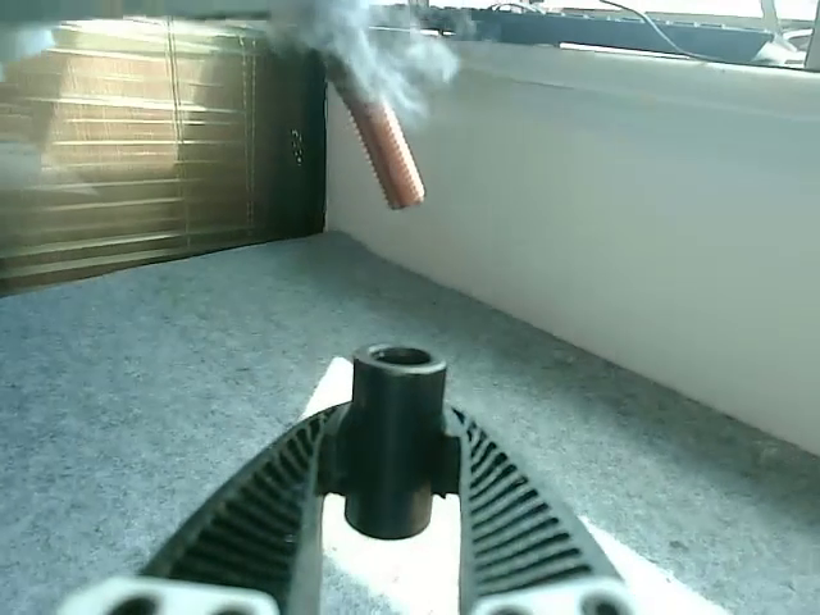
1. What is the longest dimension of the black sleeve at (391,437)?
[A] 0.02 metres
[B] 0.04 metres
[B] 0.04 metres
2. Checking: how far is the black sleeve at (391,437) from my camera right now?
[A] 0.05 metres
[B] 0.02 metres
[C] 0.11 metres
[C] 0.11 metres
3. gripper aperture needed for the black sleeve at (391,437)? Roughly is fine.
0.02 metres.
